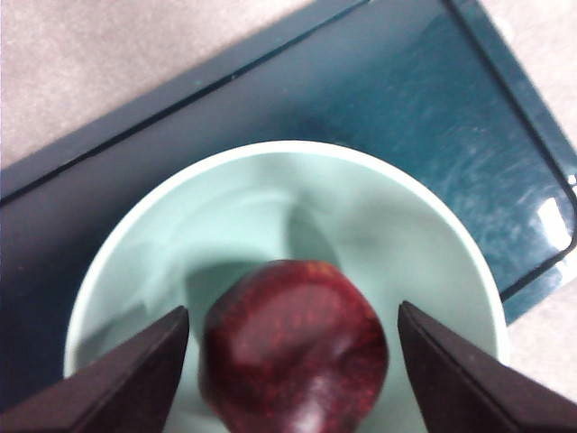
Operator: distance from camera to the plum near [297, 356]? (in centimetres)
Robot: around 10.6 centimetres
